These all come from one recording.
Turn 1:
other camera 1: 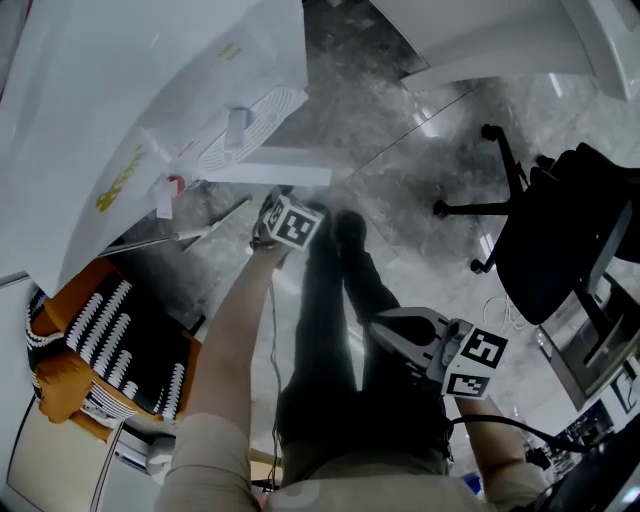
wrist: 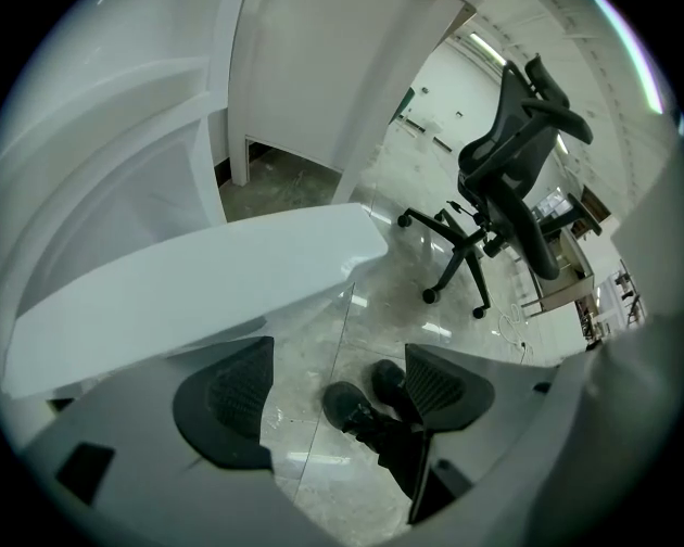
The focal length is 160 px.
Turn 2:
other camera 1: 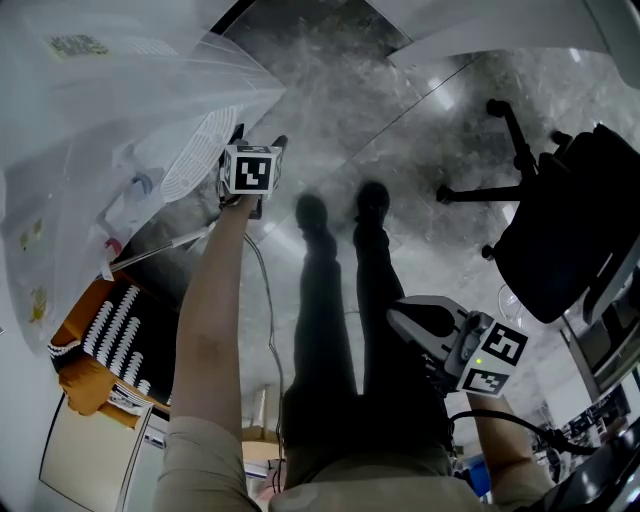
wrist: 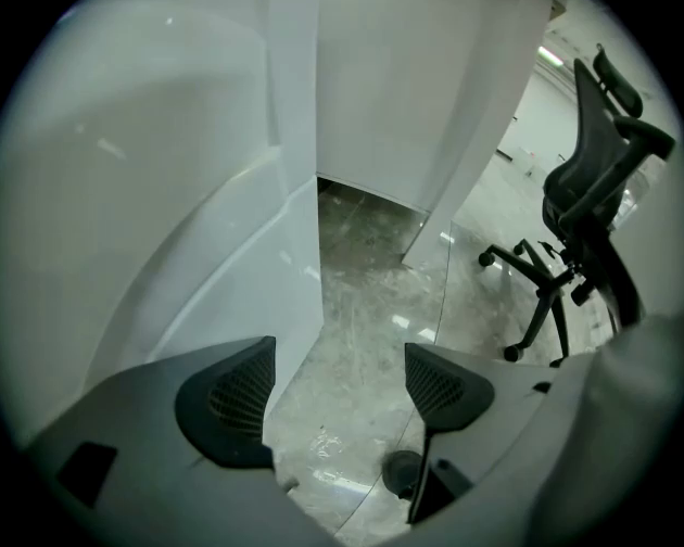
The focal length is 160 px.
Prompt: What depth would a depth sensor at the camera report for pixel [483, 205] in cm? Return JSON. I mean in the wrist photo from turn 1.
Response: {"answer_cm": 47.6}

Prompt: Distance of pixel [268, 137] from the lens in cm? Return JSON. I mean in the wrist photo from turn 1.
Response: {"answer_cm": 39.5}

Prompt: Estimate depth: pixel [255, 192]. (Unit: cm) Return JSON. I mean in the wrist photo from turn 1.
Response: {"answer_cm": 55.1}

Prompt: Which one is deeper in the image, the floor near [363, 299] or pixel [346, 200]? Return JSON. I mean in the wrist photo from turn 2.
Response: {"answer": "pixel [346, 200]"}

